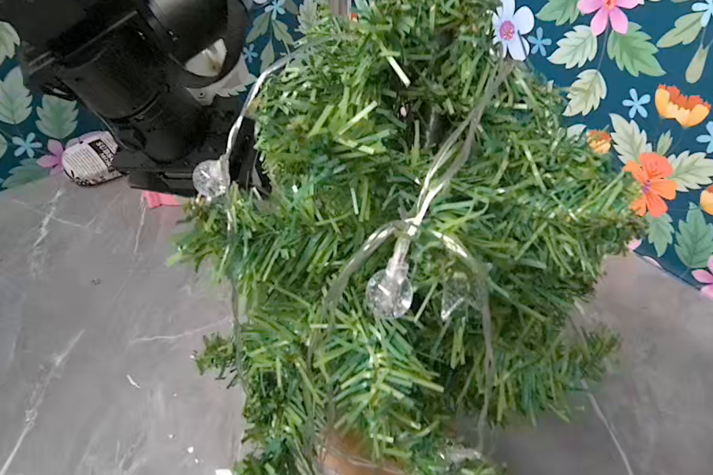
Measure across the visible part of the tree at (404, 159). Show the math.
True span ~ 15.6 cm
Endpoints: (257, 130), (629, 205)
Apparent span = sqrt((629 - 257)**2 + (205 - 130)**2) = 379 px
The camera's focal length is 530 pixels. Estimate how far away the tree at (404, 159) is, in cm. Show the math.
Depth = focal length * true span / apparent span = 530 * 15.6 / 379 = 21.8 cm
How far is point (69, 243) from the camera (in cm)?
60.9
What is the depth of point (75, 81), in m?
0.332
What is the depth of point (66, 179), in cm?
68.8
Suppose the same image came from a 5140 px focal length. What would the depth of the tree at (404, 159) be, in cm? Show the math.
Depth = focal length * true span / apparent span = 5140 * 15.6 / 379 = 211.6 cm
